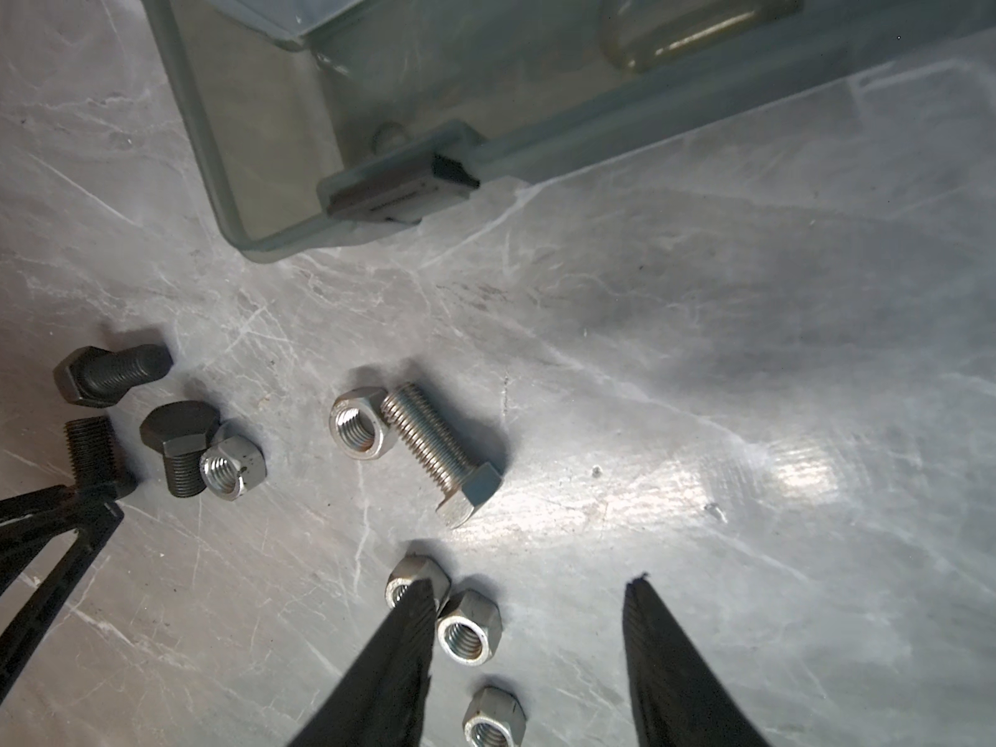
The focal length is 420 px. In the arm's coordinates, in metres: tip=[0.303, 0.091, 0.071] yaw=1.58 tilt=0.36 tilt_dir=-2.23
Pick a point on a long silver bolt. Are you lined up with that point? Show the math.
Long silver bolt: pixel (469, 480)
Where the gripper would land: (580, 473)
Offset right in the picture: about -0.034 m
Offset up in the picture: about 0.002 m
Picture right, in the arm's axes = (cos(yaw), sin(yaw)) = (cos(1.58), sin(1.58)) = (-0.009, 1.000)
Picture up, in the arm's axes = (-sin(yaw), cos(yaw)) = (-1.000, -0.009)
Move = offset right * picture right + offset up * picture up = -0.034 * (-0.009, 1.000) + 0.002 * (-1.000, -0.009) = (-0.002, -0.034) m
New position = tip + move = (0.303, 0.091) + (-0.002, -0.034) = (0.301, 0.057) m
Length of the move = sqrt((-0.002)^2 + (-0.034)^2) = 0.034 m
Lined up (within 0.02 m)? 0.034 >= 0.02, so no
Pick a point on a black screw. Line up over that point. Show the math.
Black screw: pixel (178, 426)
Where the gripper would land: (580, 473)
Offset right in the picture: about -0.171 m
Offset up in the picture: about 0.004 m
Picture right, in the arm's axes = (cos(yaw), sin(yaw)) = (cos(1.58), sin(1.58)) = (-0.009, 1.000)
Picture up, in the arm's axes = (-sin(yaw), cos(yaw)) = (-1.000, -0.009)
Move = offset right * picture right + offset up * picture up = -0.171 * (-0.009, 1.000) + 0.004 * (-1.000, -0.009) = (-0.002, -0.171) m
New position = tip + move = (0.303, 0.091) + (-0.002, -0.171) = (0.301, -0.080) m
Length of the move = sqrt((-0.002)^2 + (-0.171)^2) = 0.171 m
Lined up before moving (within 0.02 m)? 0.171 >= 0.02, so no
